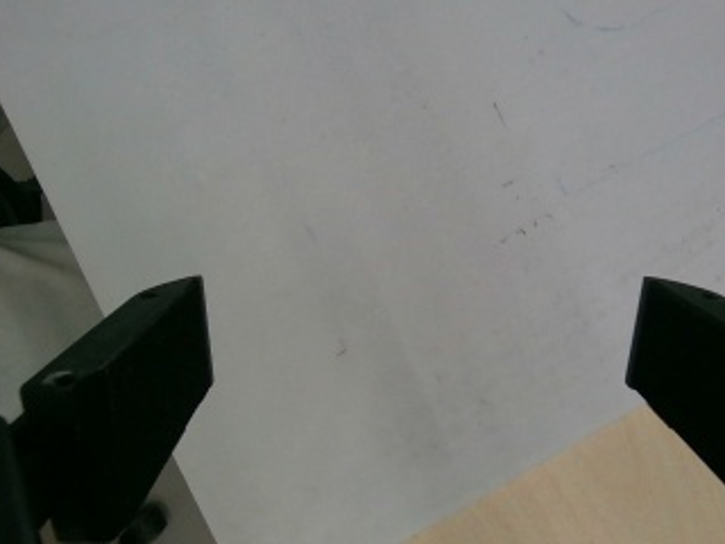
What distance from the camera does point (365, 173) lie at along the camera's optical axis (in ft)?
0.874

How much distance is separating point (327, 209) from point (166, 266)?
0.088 m

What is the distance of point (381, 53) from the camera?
0.889 feet

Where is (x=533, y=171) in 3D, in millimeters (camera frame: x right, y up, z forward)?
(96, 56, 273)

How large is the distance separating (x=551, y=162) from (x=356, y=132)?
0.110 m

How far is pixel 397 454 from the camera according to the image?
0.259 m

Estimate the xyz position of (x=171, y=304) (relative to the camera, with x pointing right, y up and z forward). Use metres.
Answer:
(-0.033, -0.006, 0.085)

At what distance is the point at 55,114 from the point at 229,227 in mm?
108

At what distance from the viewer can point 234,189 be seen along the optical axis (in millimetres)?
262

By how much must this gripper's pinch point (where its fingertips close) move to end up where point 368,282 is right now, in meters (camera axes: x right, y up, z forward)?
(-0.008, 0.001, 0.151)

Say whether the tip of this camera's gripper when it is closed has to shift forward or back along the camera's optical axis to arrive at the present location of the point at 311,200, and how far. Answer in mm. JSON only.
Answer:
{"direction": "forward", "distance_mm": 152}

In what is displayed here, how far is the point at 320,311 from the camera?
10.26 inches

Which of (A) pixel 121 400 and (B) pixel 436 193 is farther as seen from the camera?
(B) pixel 436 193

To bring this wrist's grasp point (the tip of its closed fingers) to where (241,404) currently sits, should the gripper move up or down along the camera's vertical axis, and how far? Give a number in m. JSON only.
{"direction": "down", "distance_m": 0.062}

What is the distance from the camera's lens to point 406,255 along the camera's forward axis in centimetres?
26.5

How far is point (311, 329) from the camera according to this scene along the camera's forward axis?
0.260 m

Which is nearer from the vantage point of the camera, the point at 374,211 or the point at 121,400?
the point at 121,400

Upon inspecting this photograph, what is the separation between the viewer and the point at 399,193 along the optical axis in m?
0.267

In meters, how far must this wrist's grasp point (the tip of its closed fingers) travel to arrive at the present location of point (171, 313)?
0.052

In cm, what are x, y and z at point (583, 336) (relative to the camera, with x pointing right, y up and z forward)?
(12.2, -3.6, 26.9)

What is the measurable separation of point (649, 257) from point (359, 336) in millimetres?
170

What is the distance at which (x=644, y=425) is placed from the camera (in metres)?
0.285

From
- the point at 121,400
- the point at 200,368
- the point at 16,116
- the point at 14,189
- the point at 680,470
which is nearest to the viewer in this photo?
the point at 121,400

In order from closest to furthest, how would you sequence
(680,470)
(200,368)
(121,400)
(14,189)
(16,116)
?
1. (121,400)
2. (200,368)
3. (16,116)
4. (680,470)
5. (14,189)

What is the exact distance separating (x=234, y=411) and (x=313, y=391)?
4.2cm

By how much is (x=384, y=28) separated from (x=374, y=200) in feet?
0.318

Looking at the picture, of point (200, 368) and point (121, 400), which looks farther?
point (200, 368)
